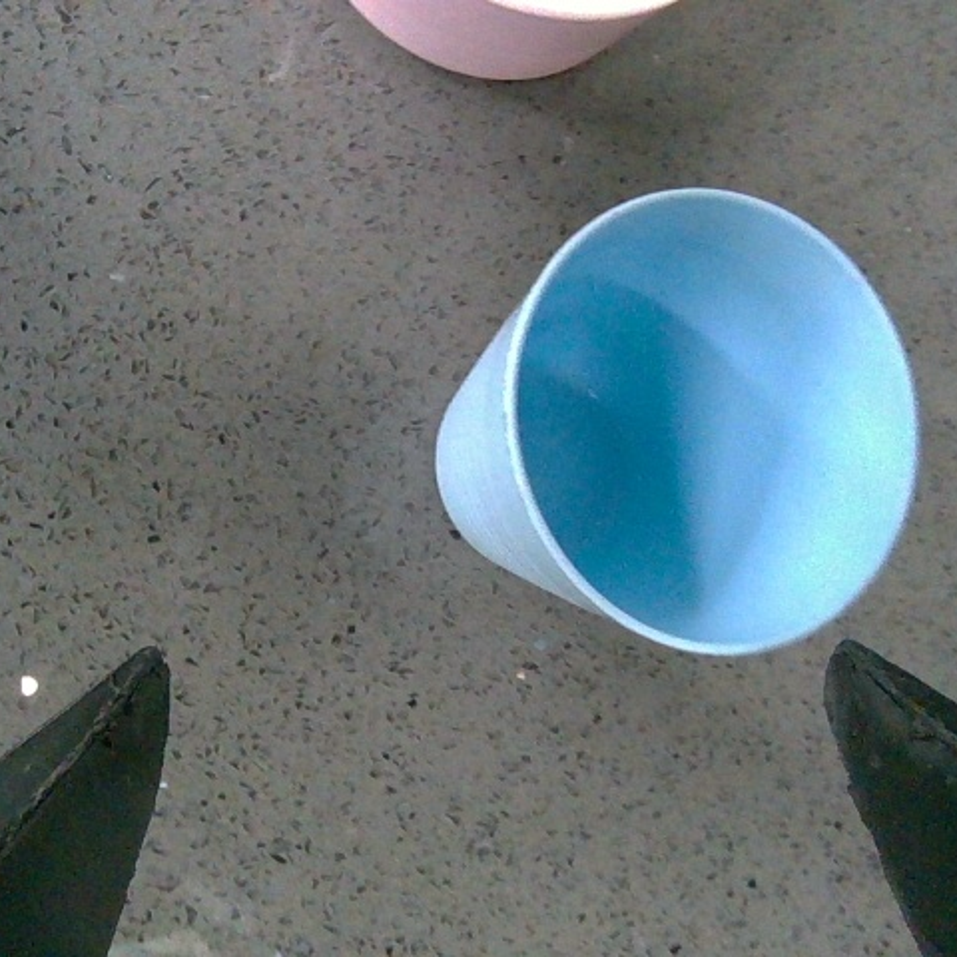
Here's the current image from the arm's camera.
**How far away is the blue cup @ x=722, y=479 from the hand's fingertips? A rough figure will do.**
9 cm

